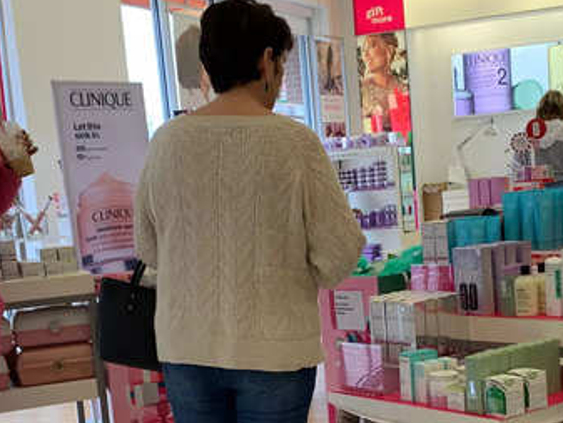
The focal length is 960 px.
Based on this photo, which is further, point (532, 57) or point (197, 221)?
point (532, 57)

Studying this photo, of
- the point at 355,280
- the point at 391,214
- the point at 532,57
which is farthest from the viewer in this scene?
the point at 532,57

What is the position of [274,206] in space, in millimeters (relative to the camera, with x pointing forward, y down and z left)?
(2156, -10, 16)

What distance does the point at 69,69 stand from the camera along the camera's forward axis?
23.6 feet

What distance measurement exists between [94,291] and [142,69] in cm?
513

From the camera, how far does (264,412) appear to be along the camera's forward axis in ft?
7.23

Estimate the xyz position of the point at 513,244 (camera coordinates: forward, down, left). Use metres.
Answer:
(2.95, 0.10, -0.71)

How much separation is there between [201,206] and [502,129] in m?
10.1

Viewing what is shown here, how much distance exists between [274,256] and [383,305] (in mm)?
644

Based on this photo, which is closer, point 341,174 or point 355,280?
point 355,280

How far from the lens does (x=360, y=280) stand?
9.73ft

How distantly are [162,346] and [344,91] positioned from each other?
31.6 ft

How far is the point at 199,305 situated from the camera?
7.24ft

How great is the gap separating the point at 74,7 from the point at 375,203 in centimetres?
319

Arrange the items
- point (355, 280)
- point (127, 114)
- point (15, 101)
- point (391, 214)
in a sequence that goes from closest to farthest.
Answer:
point (355, 280) → point (127, 114) → point (15, 101) → point (391, 214)

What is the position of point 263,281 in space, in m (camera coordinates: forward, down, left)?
(2.17, 0.16, 0.04)

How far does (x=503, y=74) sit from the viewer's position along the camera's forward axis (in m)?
11.5

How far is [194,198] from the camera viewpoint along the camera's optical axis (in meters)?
2.20

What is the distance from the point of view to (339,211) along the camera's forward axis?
2201 millimetres

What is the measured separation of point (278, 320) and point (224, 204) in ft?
0.95

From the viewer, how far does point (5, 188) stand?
3310mm

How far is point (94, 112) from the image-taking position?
4782mm

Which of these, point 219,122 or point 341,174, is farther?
point 341,174
